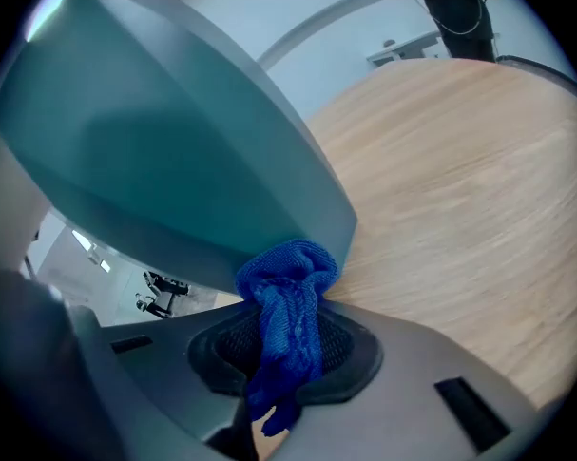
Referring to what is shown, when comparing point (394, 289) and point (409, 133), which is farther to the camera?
point (409, 133)

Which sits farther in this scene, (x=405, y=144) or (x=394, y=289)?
(x=405, y=144)

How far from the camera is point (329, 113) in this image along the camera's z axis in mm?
434

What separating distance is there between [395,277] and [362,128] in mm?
270

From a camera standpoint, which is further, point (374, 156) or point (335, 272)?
point (374, 156)

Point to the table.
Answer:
[461,177]

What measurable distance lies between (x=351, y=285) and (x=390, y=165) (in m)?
0.145

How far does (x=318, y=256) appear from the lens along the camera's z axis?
10.1 cm

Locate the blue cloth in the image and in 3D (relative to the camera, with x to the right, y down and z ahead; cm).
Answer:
(285, 314), at (-0.2, 4.8, 7.6)

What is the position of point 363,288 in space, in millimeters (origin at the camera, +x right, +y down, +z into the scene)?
(68, 53, 118)

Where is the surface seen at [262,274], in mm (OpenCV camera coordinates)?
(-17, 30, 95)

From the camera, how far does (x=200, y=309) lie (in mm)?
2386

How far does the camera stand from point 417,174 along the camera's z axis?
0.383ft

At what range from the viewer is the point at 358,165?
0.183 metres

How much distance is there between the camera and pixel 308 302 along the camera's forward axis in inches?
3.22

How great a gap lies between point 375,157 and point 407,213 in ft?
0.335

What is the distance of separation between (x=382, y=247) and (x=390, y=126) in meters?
0.208

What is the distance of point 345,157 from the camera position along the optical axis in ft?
0.712

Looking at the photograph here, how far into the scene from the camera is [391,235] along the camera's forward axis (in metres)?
0.114
